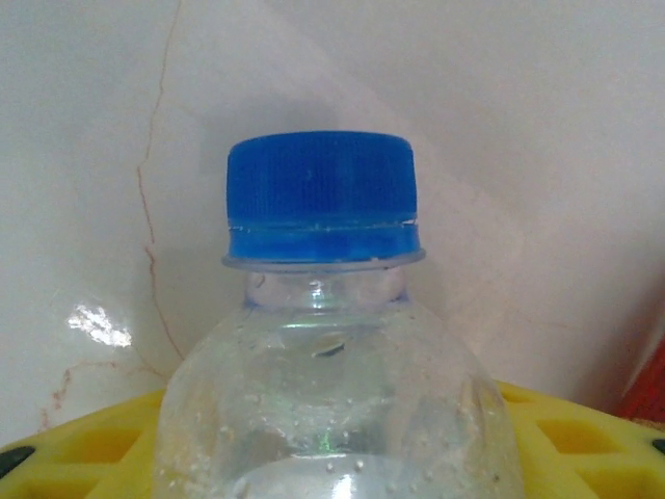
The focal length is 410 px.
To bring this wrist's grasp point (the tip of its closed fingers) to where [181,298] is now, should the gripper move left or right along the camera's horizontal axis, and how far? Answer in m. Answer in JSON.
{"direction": "left", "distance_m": 0.035}

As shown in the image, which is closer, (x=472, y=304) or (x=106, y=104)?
(x=106, y=104)

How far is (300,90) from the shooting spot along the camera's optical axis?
0.085m

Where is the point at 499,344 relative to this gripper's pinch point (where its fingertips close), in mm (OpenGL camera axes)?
(42, 10, -13)

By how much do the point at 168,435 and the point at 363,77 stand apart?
7.7 cm

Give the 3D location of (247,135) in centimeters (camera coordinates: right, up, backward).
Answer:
(-1.8, 2.4, -8.6)

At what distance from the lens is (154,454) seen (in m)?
0.062

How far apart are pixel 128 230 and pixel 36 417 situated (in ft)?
0.161

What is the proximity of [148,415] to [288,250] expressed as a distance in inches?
1.58

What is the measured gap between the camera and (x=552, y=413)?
0.072 m

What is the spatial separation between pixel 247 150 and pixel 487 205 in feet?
0.190

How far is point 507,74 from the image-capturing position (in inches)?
3.57

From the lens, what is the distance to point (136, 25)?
78 mm

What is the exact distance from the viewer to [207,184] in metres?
0.087

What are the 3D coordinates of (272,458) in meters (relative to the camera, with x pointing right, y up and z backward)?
(-0.008, -0.029, -0.057)

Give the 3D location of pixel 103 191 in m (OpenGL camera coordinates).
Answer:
(-0.048, 0.012, -0.084)

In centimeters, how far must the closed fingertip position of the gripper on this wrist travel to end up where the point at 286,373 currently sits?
3.5

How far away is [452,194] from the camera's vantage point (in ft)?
0.312

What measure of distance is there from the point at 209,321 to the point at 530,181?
0.082 meters

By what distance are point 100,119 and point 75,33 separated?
0.016m

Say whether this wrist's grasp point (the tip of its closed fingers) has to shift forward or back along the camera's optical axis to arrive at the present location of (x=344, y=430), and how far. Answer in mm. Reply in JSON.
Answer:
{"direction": "back", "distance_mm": 35}

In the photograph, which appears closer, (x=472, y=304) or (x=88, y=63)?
(x=88, y=63)

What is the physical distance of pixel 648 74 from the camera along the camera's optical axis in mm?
96

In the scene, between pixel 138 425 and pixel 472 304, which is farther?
pixel 472 304

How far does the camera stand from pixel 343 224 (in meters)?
0.069
